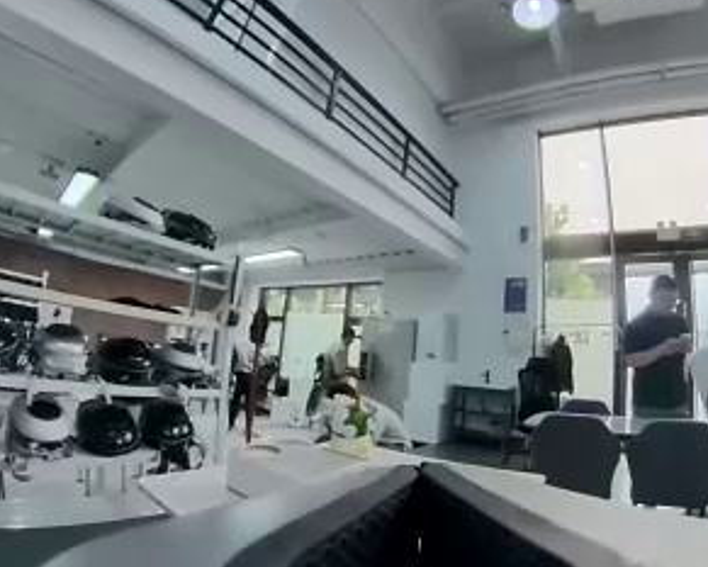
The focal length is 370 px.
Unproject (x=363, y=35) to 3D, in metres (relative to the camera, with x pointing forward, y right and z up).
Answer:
(3.883, 0.027, 2.926)

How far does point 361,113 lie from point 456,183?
6.825 ft

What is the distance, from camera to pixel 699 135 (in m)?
3.350

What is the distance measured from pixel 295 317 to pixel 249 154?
4532 mm

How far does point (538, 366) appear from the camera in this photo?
3.713 metres

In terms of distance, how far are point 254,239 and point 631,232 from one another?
4844 mm

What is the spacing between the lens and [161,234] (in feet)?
7.094

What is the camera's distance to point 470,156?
17.016 feet

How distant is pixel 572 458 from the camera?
148.0 cm

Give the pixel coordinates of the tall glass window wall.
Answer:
[670,251]

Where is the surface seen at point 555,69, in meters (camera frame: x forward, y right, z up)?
(4.353, 2.816, 3.150)

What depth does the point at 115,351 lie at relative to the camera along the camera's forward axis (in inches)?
78.21

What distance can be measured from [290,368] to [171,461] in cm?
472.2

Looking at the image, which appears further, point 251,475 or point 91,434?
point 91,434

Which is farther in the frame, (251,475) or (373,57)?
(373,57)

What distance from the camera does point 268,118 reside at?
98.58 inches

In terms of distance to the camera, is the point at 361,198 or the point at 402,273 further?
the point at 402,273

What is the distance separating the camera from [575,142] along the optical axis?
440.7cm
